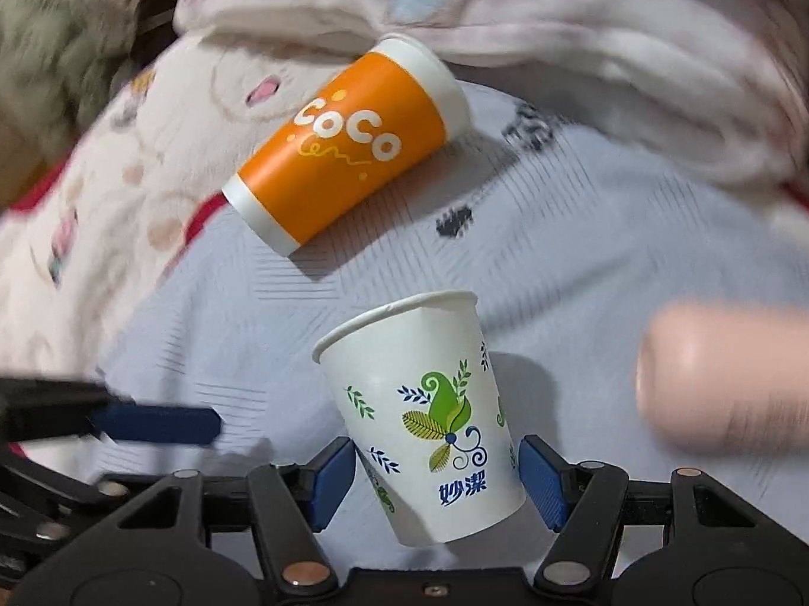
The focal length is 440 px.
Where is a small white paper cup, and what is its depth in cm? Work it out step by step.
Location: (409, 373)
Endpoints: (387, 304), (460, 537)
Size in the image = sqrt((460 - 387)**2 + (537 - 304)**2) = 244 px
Physical size ~ 7.3 cm
Depth = focal length * physical size / size in the image = 440 * 7.3 / 244 = 13.2 cm
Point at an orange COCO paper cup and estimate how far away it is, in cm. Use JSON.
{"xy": [396, 105], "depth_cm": 21.0}
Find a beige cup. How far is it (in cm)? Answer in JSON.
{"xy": [725, 375], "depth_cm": 14.4}
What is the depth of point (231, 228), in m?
0.284
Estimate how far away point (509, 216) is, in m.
0.246
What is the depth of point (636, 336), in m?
0.210
